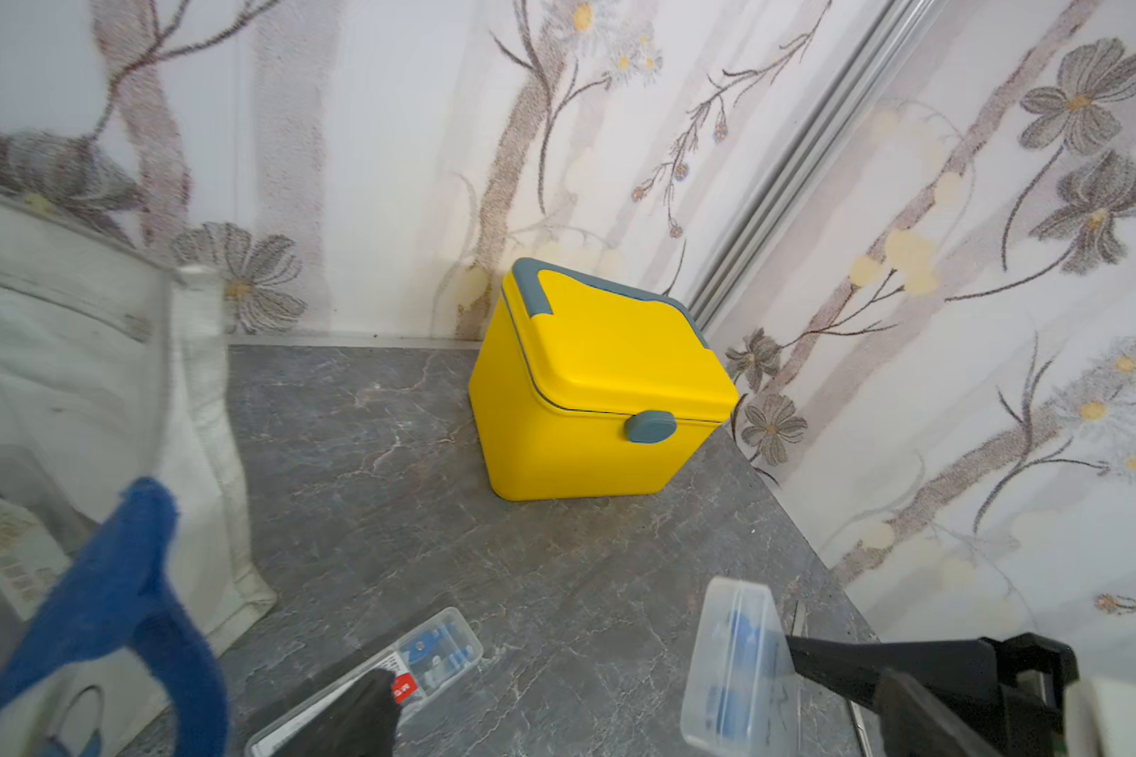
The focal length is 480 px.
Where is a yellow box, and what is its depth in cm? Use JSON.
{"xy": [603, 389], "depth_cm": 35.7}
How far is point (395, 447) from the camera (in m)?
0.399
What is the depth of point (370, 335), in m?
0.490
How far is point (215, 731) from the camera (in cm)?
15.7
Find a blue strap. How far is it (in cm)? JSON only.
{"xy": [110, 608], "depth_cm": 9.7}
